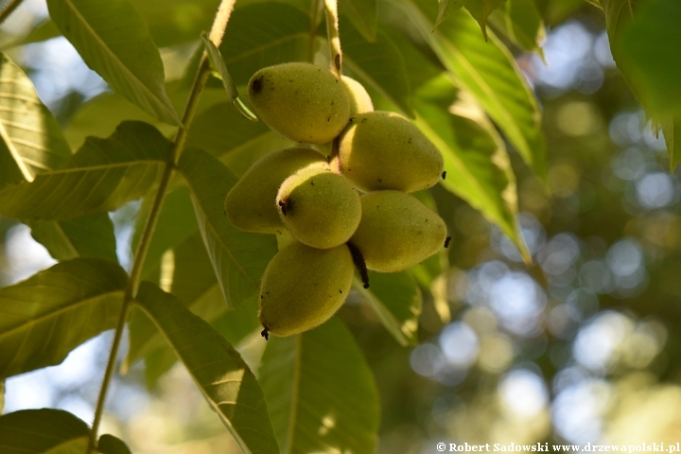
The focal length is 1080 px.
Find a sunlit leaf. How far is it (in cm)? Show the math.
Position in the image: (221, 234)
Edges: (193, 148), (252, 294)
Size in the image = √((252 - 193)² + (294 - 148)²) = 157 px
Actual size ≈ 7.7 cm
Depth = focal length × actual size / size in the image = 1080 × 7.7 / 157 = 53.0 cm
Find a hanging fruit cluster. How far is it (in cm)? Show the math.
Position in the image: (333, 193)
Edges: (325, 320), (337, 78)
Size in the image = √((337 - 325)² + (320 - 78)²) = 242 px
Actual size ≈ 10.8 cm
Depth = focal length × actual size / size in the image = 1080 × 10.8 / 242 = 48.2 cm
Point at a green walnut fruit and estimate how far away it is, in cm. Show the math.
Position in the image: (388, 153)
Edges: (340, 139), (442, 170)
Size in the image = √((442 - 340)² + (170 - 139)²) = 107 px
Actual size ≈ 4.8 cm
Depth = focal length × actual size / size in the image = 1080 × 4.8 / 107 = 48.4 cm
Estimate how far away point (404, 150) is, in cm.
48.6
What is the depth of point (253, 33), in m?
0.629
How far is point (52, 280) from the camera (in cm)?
52.6
